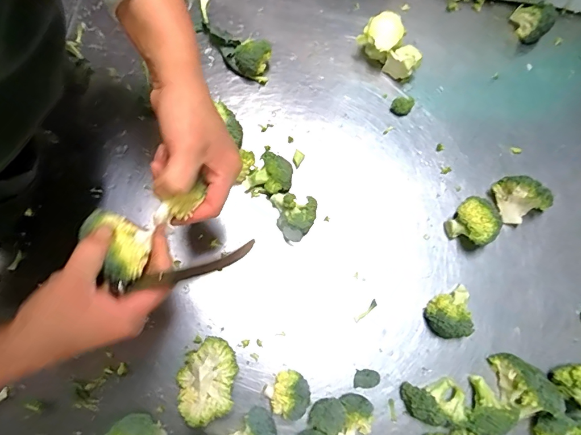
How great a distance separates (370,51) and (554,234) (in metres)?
0.337

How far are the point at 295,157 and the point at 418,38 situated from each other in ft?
0.882

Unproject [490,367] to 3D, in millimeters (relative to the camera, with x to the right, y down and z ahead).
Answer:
(228, 171, 466)

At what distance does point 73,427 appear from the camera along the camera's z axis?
0.430 meters

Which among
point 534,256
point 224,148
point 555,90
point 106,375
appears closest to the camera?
point 224,148

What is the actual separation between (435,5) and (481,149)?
24.2 cm

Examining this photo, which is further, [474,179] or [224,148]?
[474,179]

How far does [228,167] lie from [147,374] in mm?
260

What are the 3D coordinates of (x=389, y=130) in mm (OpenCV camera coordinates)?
(133, -118, 552)

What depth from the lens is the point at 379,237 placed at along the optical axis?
1.671ft

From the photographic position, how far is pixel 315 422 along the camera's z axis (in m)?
0.423

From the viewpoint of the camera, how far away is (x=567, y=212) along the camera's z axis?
526 mm

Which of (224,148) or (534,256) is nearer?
(224,148)

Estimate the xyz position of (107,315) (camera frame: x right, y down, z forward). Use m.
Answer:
(-0.135, 0.073, 0.303)

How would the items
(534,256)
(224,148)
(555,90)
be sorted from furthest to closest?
(555,90)
(534,256)
(224,148)

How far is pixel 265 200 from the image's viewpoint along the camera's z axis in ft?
1.718

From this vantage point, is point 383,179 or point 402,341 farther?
point 383,179

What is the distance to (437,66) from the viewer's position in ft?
1.916

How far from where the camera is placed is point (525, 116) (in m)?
0.560

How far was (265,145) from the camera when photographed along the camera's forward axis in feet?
1.761

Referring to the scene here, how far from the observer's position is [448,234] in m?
0.512

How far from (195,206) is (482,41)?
50.4 centimetres

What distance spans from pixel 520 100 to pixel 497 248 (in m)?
0.219
